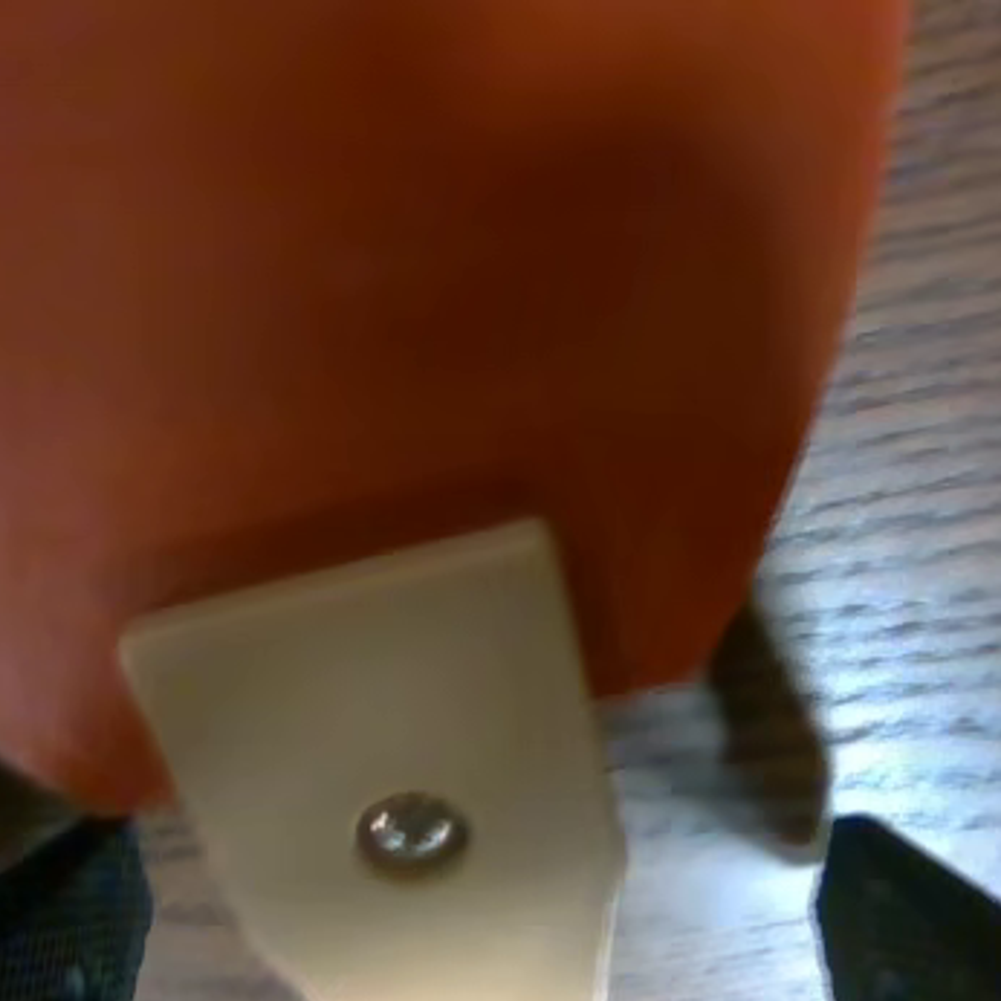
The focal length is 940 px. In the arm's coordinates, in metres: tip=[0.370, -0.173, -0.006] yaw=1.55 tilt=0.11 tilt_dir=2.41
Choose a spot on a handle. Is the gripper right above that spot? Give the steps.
Handle: pixel (403, 782)
Spot straight below the gripper: (475, 861)
Offset right in the picture ≈ -0.006 m
Offset up in the picture ≈ 0.022 m
Picture right, in the arm's axes = (cos(yaw), sin(yaw)) = (cos(1.55), sin(1.55)) = (0.021, 1.000)
Picture up, in the arm's axes = (-sin(yaw), cos(yaw)) = (-1.000, 0.021)
Move = offset right · picture right + offset up · picture up = -0.006 · (0.021, 1.000) + 0.022 · (-1.000, 0.021) = (-0.022, -0.006) m
Target = tip + move = (0.370, -0.173) + (-0.022, -0.006) = (0.348, -0.179) m
Distance to move = √((-0.022)² + (-0.006)²) = 0.023 m
Lined up (within 0.02 m)? 0.023 ≥ 0.02, so no
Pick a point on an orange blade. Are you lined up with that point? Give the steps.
Orange blade: pixel (229, 322)
Spot straight below the gripper: (475, 861)
Offset right in the picture ≈ -0.017 m
Offset up in the picture ≈ 0.056 m
Picture right, in the arm's axes = (cos(yaw), sin(yaw)) = (cos(1.55), sin(1.55)) = (0.021, 1.000)
Picture up, in the arm's axes = (-sin(yaw), cos(yaw)) = (-1.000, 0.021)
Move = offset right · picture right + offset up · picture up = -0.017 · (0.021, 1.000) + 0.056 · (-1.000, 0.021) = (-0.056, -0.016) m
Target = tip + move = (0.370, -0.173) + (-0.056, -0.016) = (0.314, -0.189) m
Distance to move = √((-0.056)² + (-0.016)²) = 0.058 m
Lined up (within 0.02 m)? 0.058 ≥ 0.02, so no
